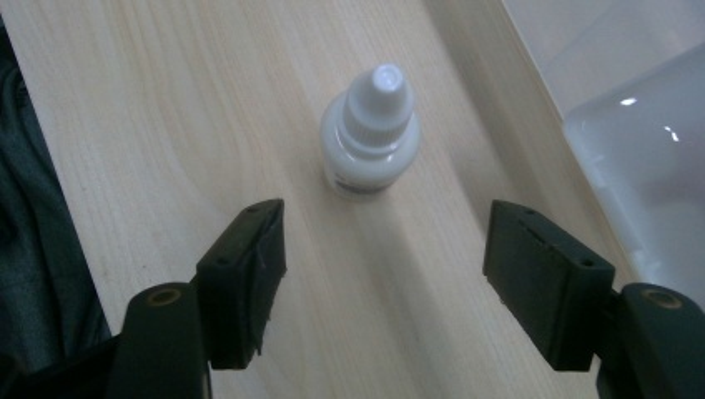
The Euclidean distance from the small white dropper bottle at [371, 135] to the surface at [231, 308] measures 5.7 cm.
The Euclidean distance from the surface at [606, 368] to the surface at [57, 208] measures 30.6 cm.
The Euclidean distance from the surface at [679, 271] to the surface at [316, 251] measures 11.8 cm.
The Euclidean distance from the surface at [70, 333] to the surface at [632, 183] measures 31.3 cm.
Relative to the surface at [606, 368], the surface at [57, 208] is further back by 17.7 cm.
